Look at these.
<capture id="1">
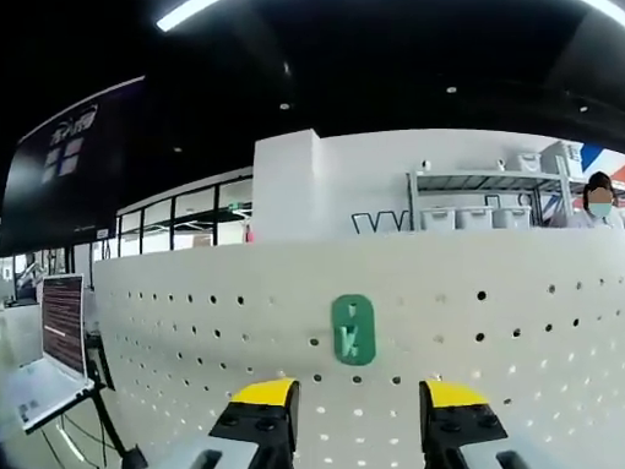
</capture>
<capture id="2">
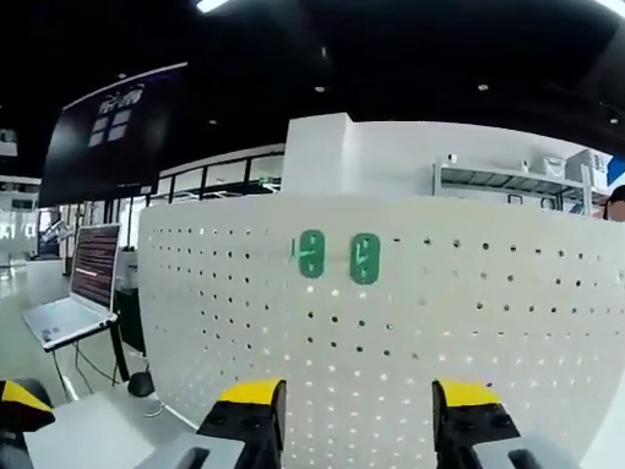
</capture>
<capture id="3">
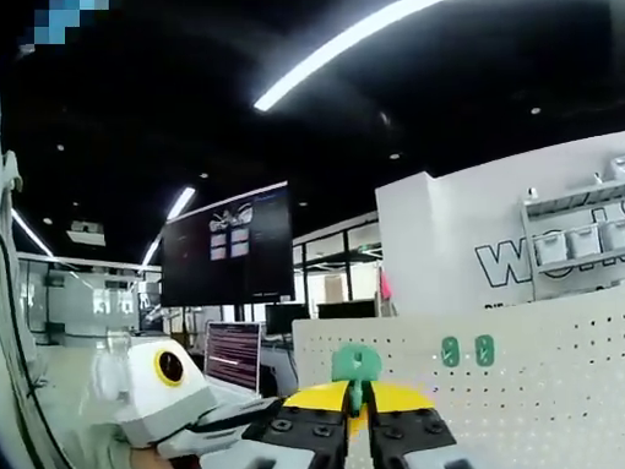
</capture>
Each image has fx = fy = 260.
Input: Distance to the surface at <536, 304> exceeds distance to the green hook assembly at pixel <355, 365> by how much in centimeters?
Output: 10.4
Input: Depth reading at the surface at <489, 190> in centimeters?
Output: 233.8
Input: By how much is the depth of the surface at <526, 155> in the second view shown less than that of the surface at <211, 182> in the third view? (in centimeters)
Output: 100.8
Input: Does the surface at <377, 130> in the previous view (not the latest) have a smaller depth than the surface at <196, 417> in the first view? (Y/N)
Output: N
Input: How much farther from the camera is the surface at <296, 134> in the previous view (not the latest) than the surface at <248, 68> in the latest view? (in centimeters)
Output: 118.6
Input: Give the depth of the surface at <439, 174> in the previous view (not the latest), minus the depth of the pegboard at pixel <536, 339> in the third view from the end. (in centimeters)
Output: 178.2
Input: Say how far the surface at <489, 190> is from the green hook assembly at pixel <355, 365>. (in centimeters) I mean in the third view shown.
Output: 297.3
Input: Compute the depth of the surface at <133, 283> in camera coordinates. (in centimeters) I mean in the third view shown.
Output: 472.5
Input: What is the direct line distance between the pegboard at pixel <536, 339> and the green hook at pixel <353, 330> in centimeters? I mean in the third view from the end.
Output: 11.9
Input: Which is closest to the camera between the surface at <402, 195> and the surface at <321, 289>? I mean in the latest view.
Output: surface at <402, 195>
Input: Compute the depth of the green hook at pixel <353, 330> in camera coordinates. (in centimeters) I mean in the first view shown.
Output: 14.2
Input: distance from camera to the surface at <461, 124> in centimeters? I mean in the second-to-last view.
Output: 236.5
